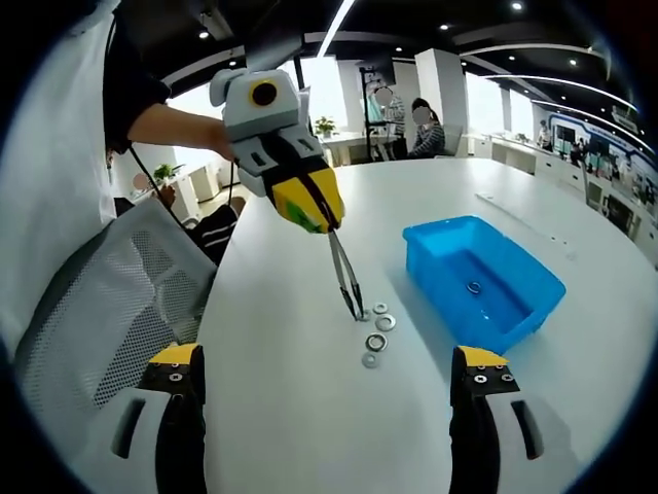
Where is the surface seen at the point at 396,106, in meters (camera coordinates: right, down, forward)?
(0.806, -1.776, 2.145)

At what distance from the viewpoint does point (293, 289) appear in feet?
0.826

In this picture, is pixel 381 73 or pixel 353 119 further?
pixel 353 119

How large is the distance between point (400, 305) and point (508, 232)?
10.73 inches

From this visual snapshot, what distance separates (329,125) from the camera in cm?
283.6

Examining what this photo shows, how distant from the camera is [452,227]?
244 millimetres

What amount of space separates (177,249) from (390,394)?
31.9 cm

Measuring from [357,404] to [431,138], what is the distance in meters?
2.282

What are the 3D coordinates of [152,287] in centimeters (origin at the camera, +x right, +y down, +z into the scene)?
(-22.9, 4.6, 20.8)

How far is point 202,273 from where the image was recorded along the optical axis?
0.951 ft

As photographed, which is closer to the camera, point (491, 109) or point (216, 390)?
point (216, 390)

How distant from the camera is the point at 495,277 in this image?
0.687ft

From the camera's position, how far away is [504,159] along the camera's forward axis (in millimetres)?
2115

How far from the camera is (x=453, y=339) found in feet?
0.536

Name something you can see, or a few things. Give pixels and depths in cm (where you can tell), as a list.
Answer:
- washers [376,344]: 17.7 cm
- tweezers [343,269]

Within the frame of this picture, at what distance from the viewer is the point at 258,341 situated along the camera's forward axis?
19.3cm

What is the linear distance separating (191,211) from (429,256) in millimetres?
3600

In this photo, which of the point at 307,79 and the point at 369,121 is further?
the point at 307,79
